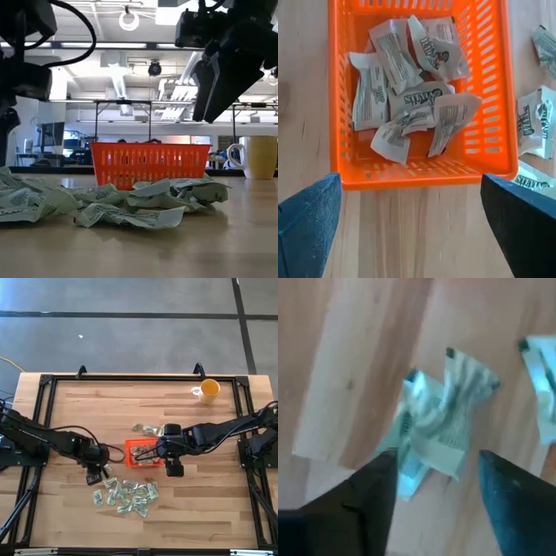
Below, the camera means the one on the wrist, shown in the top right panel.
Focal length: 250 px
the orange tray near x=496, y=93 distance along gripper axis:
7.2 cm.
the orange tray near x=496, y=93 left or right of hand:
Right.
